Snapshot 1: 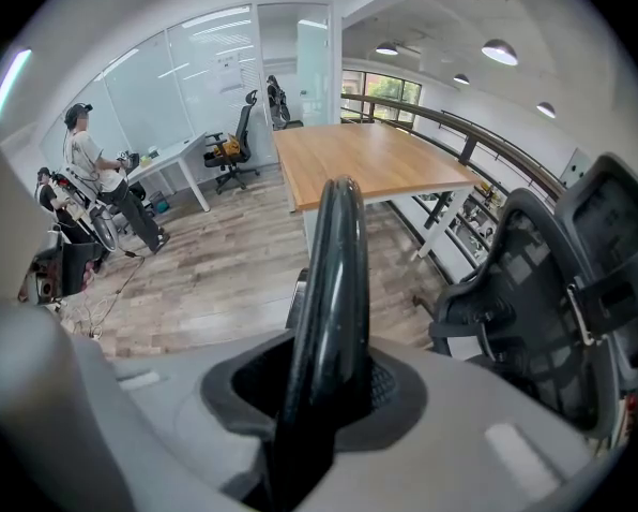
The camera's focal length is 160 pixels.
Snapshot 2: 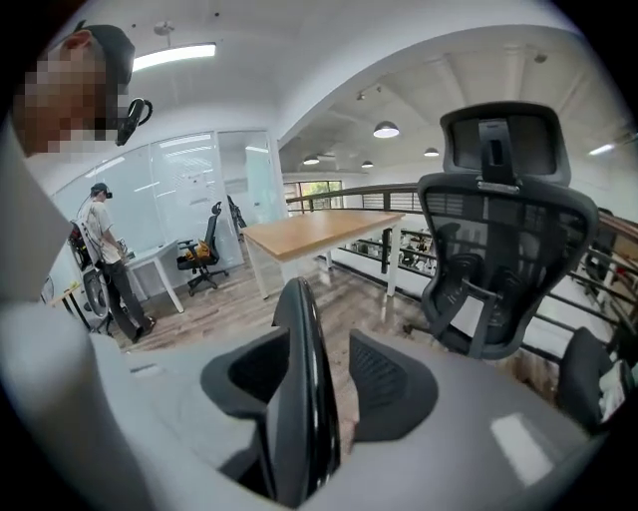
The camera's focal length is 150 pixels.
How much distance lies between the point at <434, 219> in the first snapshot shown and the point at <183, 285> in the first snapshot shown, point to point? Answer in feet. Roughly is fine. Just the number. 7
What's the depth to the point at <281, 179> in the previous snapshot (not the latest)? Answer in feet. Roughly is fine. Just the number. 7
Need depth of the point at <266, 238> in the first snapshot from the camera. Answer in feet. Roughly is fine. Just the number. 5
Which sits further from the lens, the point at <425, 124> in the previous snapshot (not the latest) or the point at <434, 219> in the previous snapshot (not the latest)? point at <425, 124> in the previous snapshot (not the latest)
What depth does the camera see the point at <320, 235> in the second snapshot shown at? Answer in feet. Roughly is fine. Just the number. 2
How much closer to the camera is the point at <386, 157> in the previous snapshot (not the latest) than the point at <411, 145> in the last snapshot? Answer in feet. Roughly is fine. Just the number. 12
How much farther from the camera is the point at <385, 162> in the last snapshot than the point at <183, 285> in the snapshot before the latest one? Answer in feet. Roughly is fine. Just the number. 13
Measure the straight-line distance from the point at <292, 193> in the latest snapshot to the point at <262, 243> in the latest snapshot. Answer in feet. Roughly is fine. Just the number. 17
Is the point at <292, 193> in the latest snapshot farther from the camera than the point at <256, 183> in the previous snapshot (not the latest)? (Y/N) Y
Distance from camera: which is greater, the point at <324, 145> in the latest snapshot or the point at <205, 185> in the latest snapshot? point at <324, 145> in the latest snapshot
